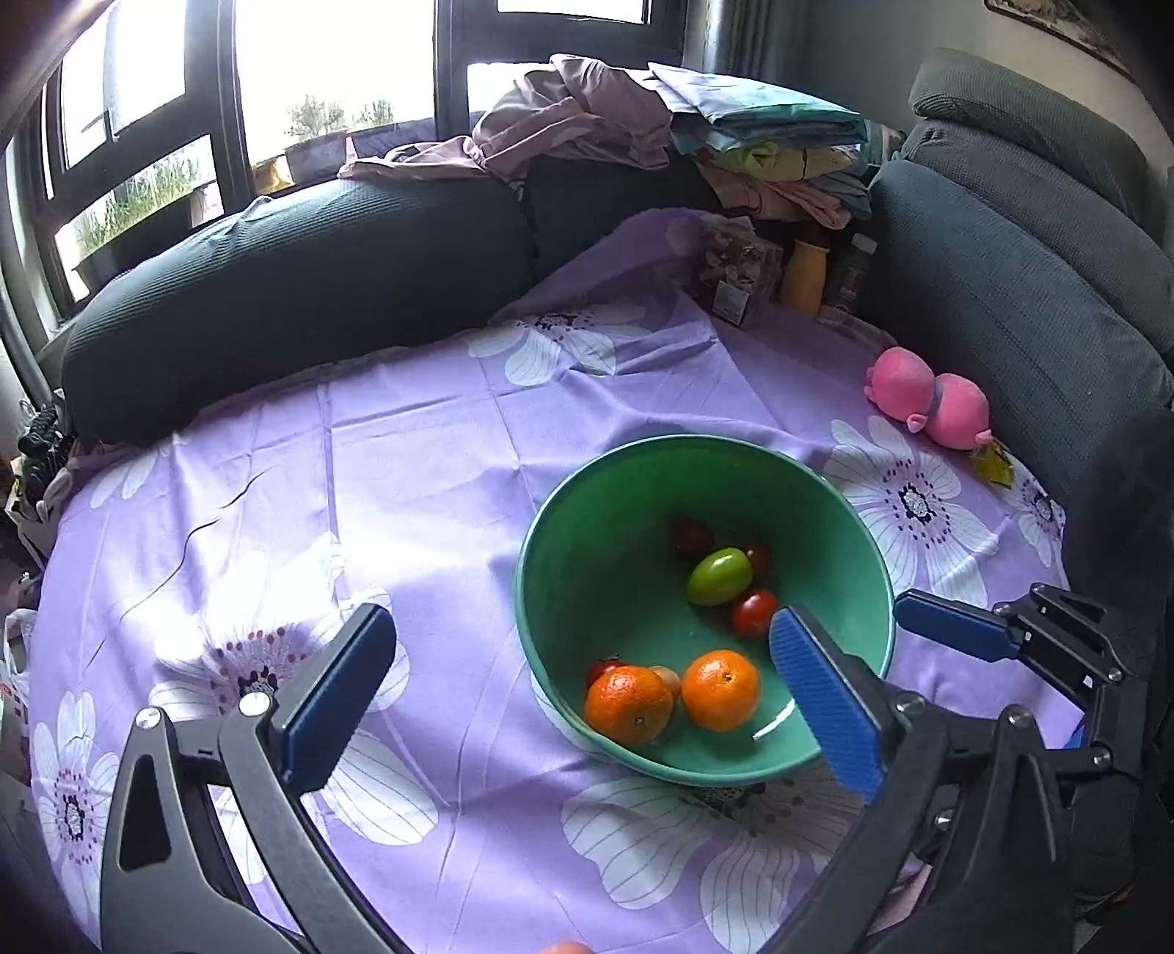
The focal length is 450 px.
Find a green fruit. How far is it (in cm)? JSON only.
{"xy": [723, 574], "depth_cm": 26.5}
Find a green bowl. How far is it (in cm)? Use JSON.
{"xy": [601, 577], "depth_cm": 29.3}
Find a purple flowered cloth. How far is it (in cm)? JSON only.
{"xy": [393, 478], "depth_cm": 35.2}
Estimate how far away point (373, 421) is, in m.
0.400
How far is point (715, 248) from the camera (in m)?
0.514
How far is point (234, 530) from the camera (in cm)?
30.2
